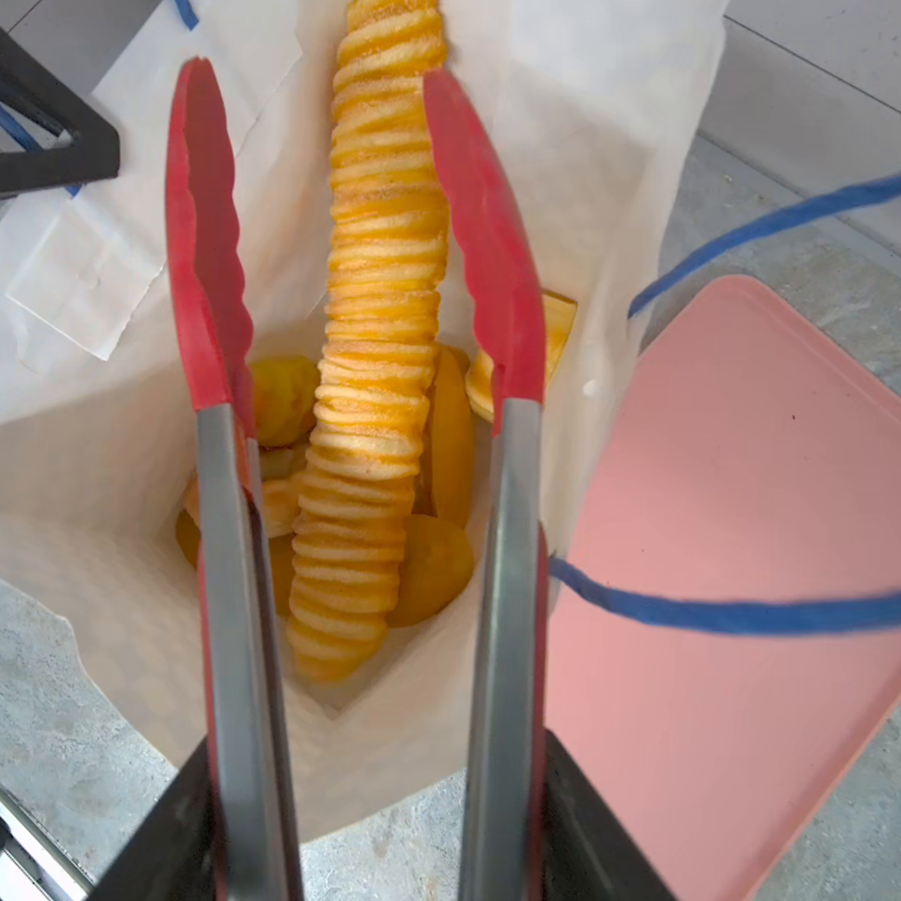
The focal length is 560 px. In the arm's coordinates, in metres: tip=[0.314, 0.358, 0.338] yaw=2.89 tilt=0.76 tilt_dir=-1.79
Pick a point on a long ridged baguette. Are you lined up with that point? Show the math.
Long ridged baguette: at (377, 342)
Where the gripper would land if lowered straight down: (397, 649)
Offset right in the image ≈ -0.007 m
Offset up in the image ≈ 0.135 m
Image right, in the arm's axes = (cos(yaw), sin(yaw)) = (cos(2.89), sin(2.89)) = (-0.969, 0.249)
Image up, in the arm's axes = (-sin(yaw), cos(yaw)) = (-0.249, -0.969)
Move = offset right · image right + offset up · image up = -0.007 · (-0.969, 0.249) + 0.135 · (-0.249, -0.969) = (-0.027, -0.133) m
Target = tip + move = (0.314, 0.358) + (-0.027, -0.133) = (0.287, 0.225) m
Length of the move = √((-0.027)² + (-0.133)²) = 0.136 m
Lined up (within 0.02 m)? 0.136 ≥ 0.02, so no
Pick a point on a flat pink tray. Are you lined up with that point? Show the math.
Flat pink tray: at (769, 552)
Where the gripper would land if lowered straight down: (397, 649)
Offset right in the image ≈ 0.269 m
Offset up in the image ≈ 0.064 m
Image right, in the arm's axes = (cos(yaw), sin(yaw)) = (cos(2.89), sin(2.89)) = (-0.969, 0.249)
Image up, in the arm's axes = (-sin(yaw), cos(yaw)) = (-0.249, -0.969)
Move = offset right · image right + offset up · image up = 0.269 · (-0.969, 0.249) + 0.064 · (-0.249, -0.969) = (-0.277, 0.005) m
Target = tip + move = (0.314, 0.358) + (-0.277, 0.005) = (0.037, 0.363) m
Length of the move = √((-0.277)² + 0.005²) = 0.277 m
Lined up (within 0.02 m)? 0.277 ≥ 0.02, so no
